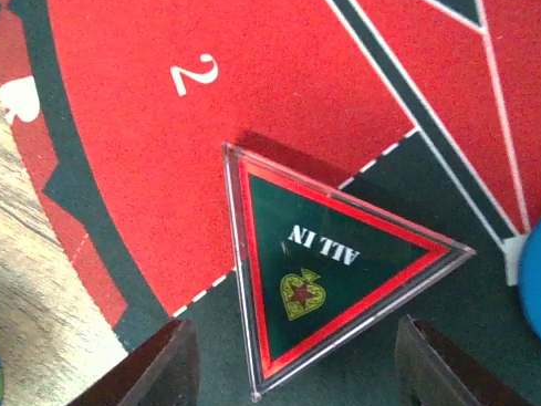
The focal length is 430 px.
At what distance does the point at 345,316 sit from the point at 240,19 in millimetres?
89

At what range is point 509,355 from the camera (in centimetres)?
11.2

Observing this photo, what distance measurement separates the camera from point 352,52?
11.6 cm

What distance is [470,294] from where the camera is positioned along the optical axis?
4.46 inches

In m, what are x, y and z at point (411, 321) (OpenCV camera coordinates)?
(0.029, 0.024, 0.087)

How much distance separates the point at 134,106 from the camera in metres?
0.129

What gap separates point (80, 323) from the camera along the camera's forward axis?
138 millimetres

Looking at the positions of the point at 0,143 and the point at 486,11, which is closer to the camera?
the point at 486,11

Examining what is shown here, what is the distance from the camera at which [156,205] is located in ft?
0.422

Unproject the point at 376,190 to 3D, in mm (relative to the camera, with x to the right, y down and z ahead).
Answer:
(29, -3, 117)

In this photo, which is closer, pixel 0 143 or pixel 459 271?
pixel 459 271

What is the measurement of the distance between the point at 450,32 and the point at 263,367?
4.16 inches

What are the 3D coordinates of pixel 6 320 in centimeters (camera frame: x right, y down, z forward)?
(-8.5, 3.8, 14.3)

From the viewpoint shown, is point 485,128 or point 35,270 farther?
point 35,270

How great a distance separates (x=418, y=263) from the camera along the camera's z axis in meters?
0.114

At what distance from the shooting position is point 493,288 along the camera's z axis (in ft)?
0.368

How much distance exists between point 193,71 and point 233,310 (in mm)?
70

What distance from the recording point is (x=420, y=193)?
0.114 meters

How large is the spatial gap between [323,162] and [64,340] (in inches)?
3.87

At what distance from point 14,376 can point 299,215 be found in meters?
0.107

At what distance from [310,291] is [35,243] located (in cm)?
8.8
